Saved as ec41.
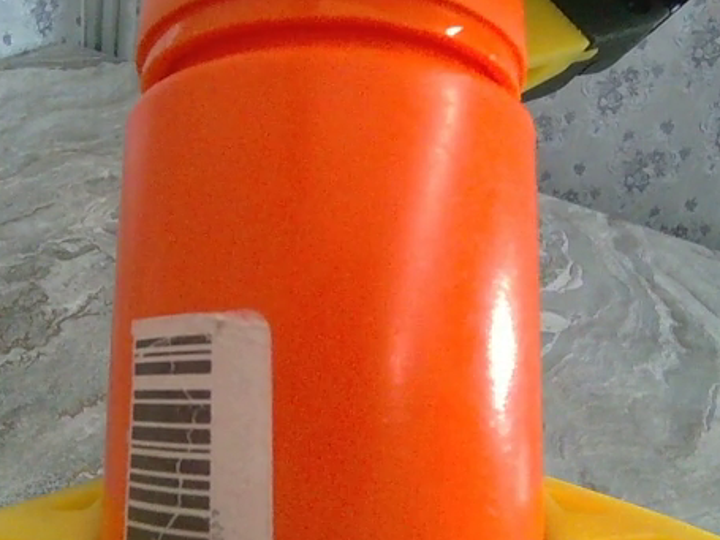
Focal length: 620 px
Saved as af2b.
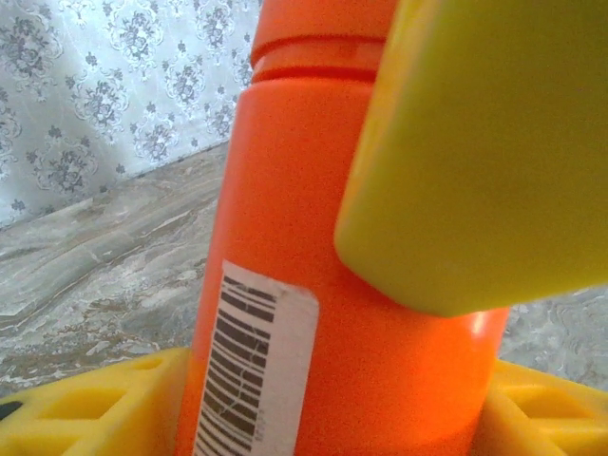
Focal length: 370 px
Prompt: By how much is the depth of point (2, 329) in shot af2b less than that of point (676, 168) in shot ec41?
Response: 35.8 cm

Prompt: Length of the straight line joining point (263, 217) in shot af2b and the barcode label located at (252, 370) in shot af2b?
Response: 2.1 cm

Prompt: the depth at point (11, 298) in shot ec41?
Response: 29.6 cm

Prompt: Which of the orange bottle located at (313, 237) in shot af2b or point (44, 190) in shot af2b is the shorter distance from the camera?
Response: The orange bottle located at (313, 237) in shot af2b

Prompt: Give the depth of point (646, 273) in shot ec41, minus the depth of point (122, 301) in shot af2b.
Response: 20.7 cm

